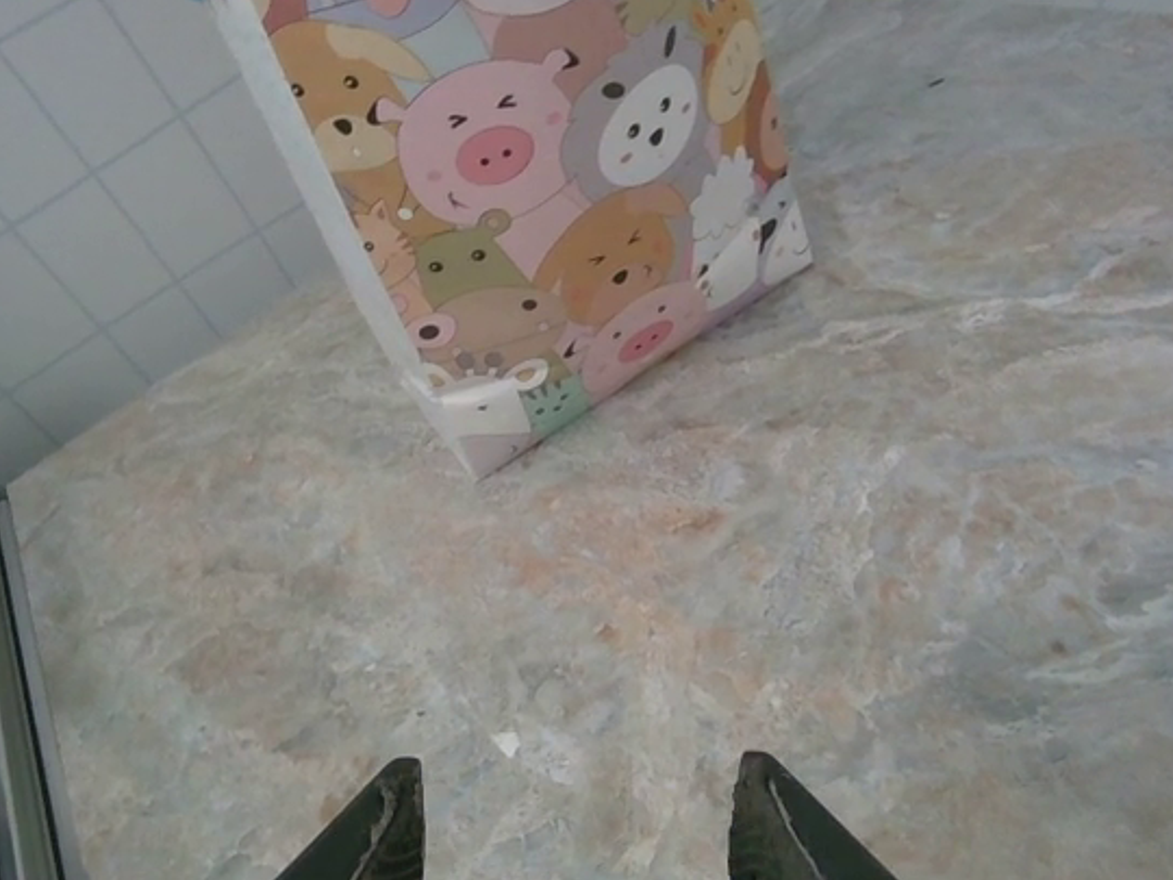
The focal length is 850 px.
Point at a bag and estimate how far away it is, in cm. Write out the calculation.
Pixel: (546, 190)
Edge pixels: (321, 231), (754, 15)
Apparent span = √((754 - 321)² + (231 - 15)²) = 484 px
Real span ≈ 19.4 cm
Depth = focal length · real span / apparent span = 850 · 19.4 / 484 = 34.1 cm
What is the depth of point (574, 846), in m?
0.28
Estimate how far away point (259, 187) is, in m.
0.64
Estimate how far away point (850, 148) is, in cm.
49.9
